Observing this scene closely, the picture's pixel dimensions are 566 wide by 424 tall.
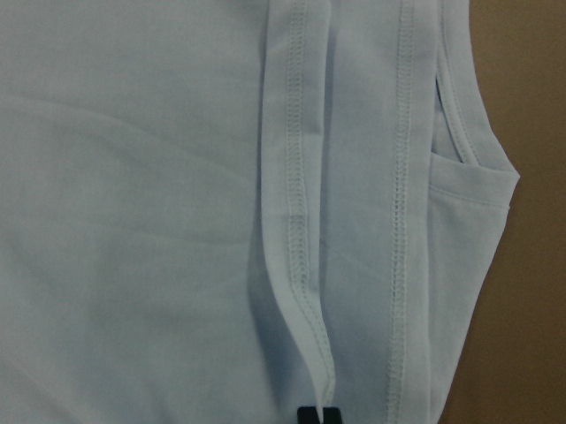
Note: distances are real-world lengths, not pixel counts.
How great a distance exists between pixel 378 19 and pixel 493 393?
19.5 cm

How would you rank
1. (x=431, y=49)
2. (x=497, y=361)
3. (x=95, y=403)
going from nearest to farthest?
(x=95, y=403), (x=497, y=361), (x=431, y=49)

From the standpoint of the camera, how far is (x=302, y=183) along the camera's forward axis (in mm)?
196

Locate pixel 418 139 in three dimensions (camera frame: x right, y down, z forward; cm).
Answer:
(6.8, -3.6, 20.6)

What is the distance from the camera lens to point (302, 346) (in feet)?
0.573

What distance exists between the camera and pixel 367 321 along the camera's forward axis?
183 mm

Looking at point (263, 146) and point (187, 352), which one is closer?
point (187, 352)

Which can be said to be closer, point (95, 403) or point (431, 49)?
point (95, 403)

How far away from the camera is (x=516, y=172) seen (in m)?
0.208

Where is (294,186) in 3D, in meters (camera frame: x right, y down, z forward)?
(0.005, -0.011, 0.195)

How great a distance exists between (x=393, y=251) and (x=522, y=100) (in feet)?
0.378

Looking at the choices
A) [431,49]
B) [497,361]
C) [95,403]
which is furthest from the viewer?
[431,49]

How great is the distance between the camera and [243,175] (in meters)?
0.196

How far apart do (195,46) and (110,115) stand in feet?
0.183

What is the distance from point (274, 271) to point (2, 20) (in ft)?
0.610

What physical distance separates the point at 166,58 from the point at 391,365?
7.16 inches

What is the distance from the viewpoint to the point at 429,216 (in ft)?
0.649

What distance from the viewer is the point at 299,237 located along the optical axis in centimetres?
19.0

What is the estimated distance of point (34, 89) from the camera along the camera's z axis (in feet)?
0.647

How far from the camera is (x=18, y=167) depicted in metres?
0.187

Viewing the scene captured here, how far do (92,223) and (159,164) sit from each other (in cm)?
4.0

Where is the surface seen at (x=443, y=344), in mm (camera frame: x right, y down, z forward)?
(72, 60, 184)

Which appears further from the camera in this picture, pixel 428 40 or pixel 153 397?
pixel 428 40
